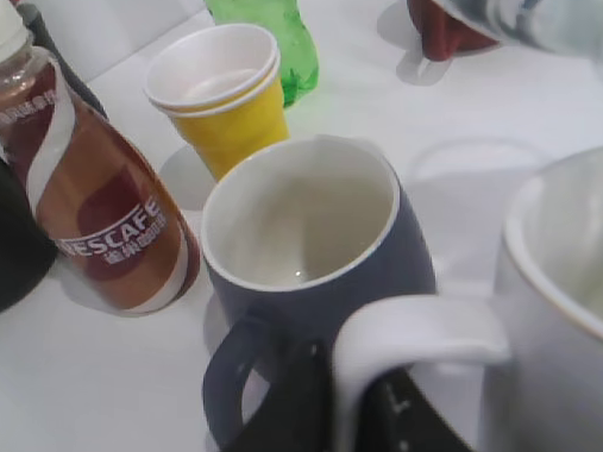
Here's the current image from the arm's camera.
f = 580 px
Okay, pixel (245, 346) versus pixel (16, 376): which one's closer to the camera?

Pixel (245, 346) is in front.

Okay, pixel (211, 39) versus pixel (311, 368): which one's closer to the camera?

Pixel (311, 368) is in front.

Okay, pixel (139, 201) versus pixel (69, 303): which one's closer to the camera?

Pixel (139, 201) is in front.

Could you estimate how far pixel (280, 345) is from the camera? Round it.

It's about 8 inches away.

How far does pixel (69, 303) sit from pixel (139, 201)? Round it.

The distance is about 4 inches.

